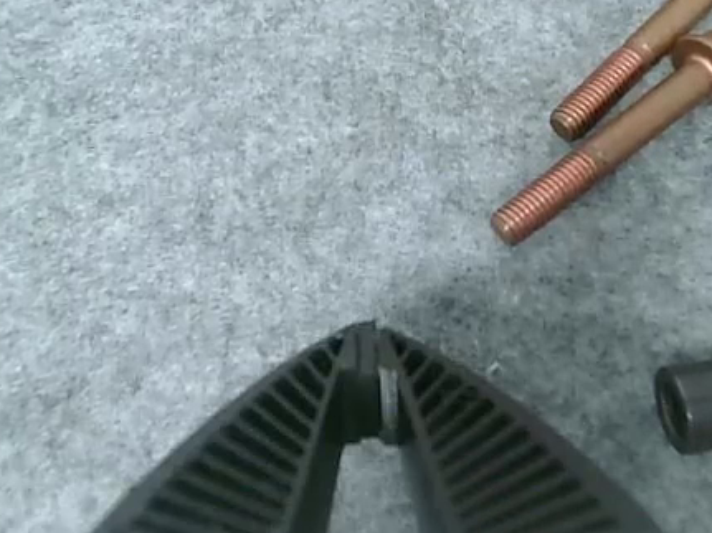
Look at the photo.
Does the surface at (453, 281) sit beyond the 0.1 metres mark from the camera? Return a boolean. true
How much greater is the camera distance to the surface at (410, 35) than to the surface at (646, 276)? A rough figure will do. 0.03 metres
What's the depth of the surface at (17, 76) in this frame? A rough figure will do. 0.21 metres
